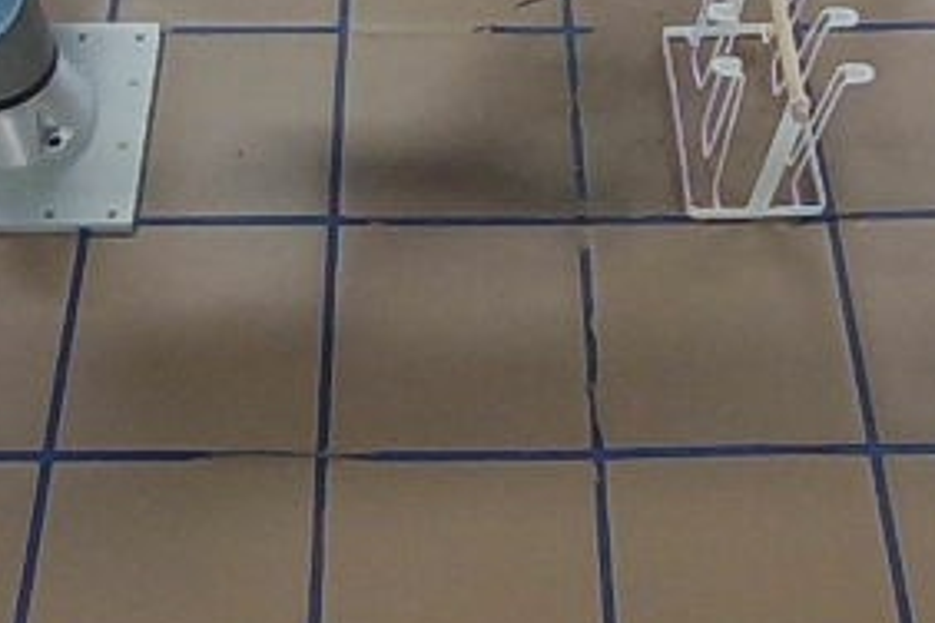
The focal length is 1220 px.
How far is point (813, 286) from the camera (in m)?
1.141
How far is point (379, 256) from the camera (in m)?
1.161
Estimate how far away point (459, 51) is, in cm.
128.3
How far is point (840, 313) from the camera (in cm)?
112.5
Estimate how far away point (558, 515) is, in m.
1.033
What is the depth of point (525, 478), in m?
1.052
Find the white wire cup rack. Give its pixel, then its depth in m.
(750, 107), 1.227 m
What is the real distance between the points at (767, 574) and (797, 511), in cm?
6.2
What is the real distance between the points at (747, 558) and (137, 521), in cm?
51.2
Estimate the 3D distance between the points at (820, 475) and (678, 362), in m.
0.155
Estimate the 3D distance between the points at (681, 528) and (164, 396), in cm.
46.6
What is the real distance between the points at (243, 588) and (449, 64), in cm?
57.2
